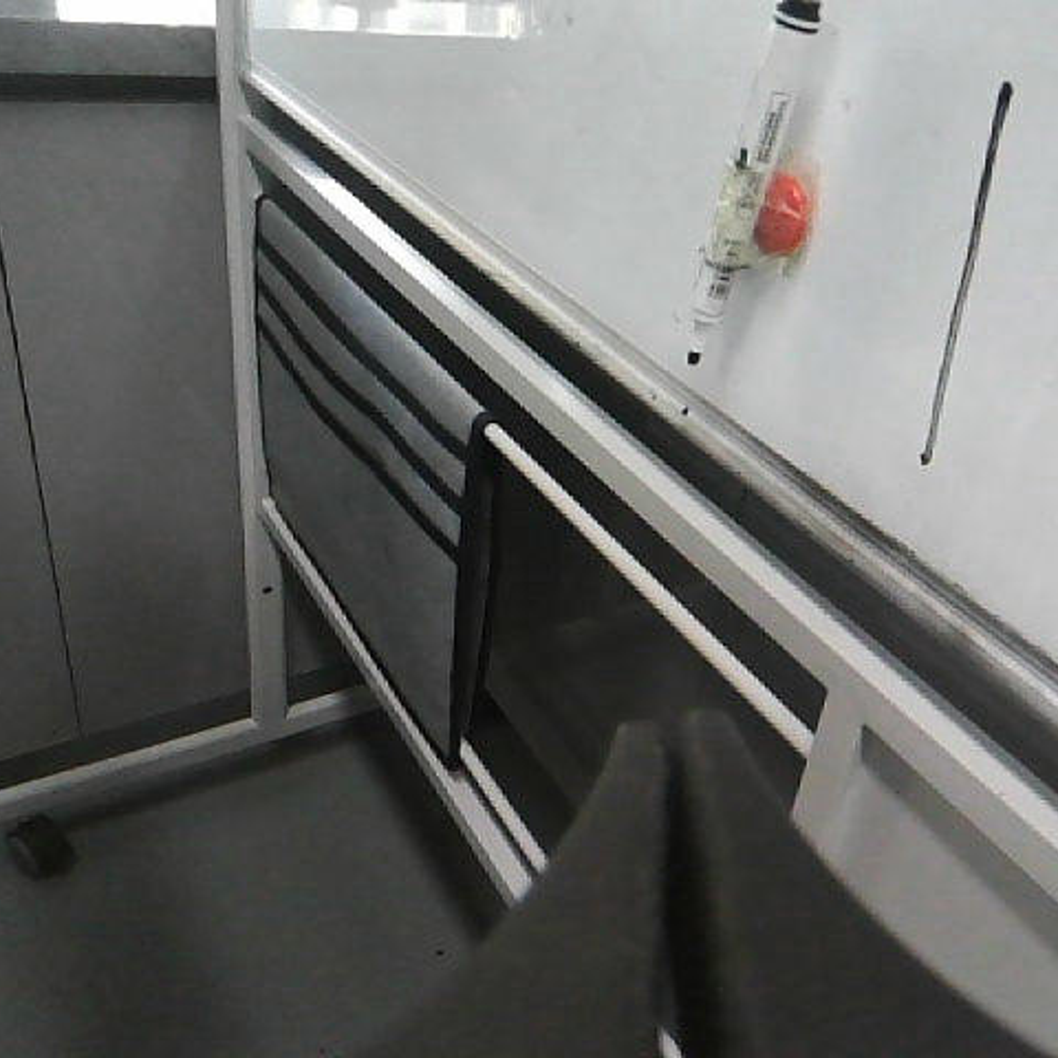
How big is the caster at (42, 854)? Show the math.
Actual size: about 7.3 cm
Edges: (24, 817), (54, 877)
Size in pixels = sqrt((54 - 24)^2 + (877 - 817)^2) = 67 px
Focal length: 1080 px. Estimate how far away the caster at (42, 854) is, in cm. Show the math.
Depth = focal length * actual size / size in pixels = 1080 * 7.3 / 67 = 117.7 cm
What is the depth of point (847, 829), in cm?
44.4
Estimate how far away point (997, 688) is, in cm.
35.3
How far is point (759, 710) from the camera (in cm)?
47.0
